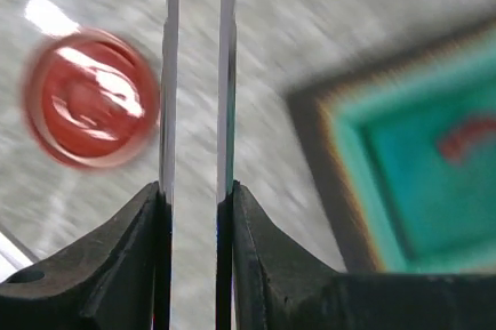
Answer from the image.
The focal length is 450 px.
Q: Suppose you drive the end effector forward by 20 cm. Would you still come up short of the teal tray at <409, 209>? True or false?
A: False
Q: Can you confirm the teal tray at <409, 209> lies to the right of the end effector? True or false?
A: True
